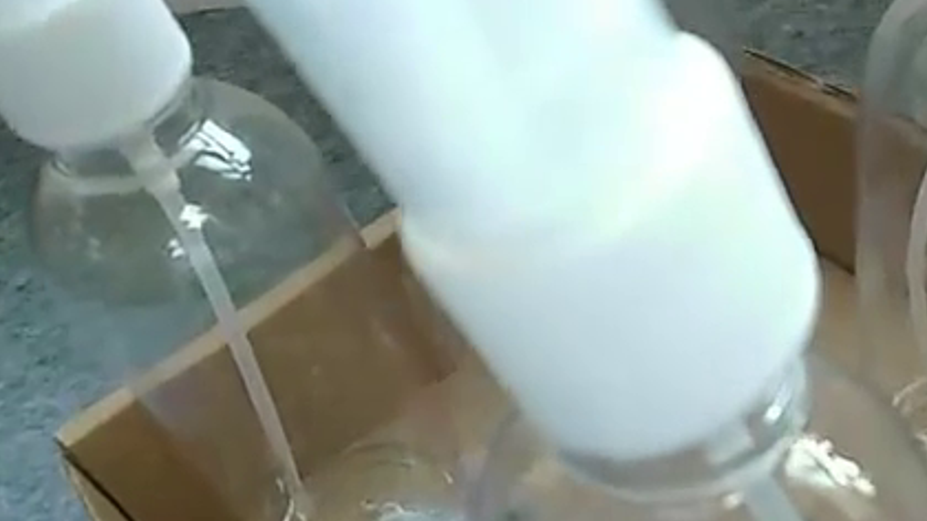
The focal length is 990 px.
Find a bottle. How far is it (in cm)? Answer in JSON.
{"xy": [184, 201], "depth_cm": 12.9}
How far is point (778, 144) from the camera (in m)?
0.224
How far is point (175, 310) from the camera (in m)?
0.136
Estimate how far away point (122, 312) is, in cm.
13.5
